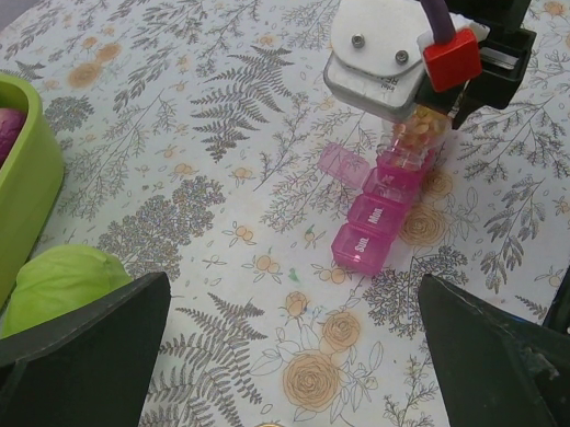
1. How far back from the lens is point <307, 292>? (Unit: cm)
roughly 32.6 cm
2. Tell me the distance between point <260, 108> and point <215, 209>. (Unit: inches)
roughly 4.7 in
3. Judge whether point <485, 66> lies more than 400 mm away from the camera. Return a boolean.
false
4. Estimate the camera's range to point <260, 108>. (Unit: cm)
roughly 43.1 cm
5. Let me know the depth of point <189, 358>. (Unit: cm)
roughly 31.6 cm
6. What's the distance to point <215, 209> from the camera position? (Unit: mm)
roughly 379 mm
